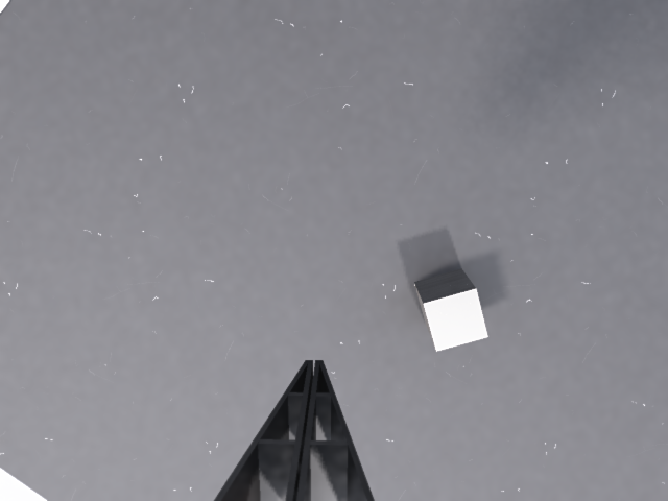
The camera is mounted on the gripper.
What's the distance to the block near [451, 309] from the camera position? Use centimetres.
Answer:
About 32.2 cm
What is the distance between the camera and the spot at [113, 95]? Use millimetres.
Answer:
About 317 mm
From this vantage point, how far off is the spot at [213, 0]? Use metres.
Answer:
About 0.301 m
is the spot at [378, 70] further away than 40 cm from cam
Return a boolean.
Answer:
False
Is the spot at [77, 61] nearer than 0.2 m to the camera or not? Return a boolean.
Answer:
False
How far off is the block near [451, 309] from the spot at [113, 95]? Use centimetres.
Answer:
About 24.6 cm
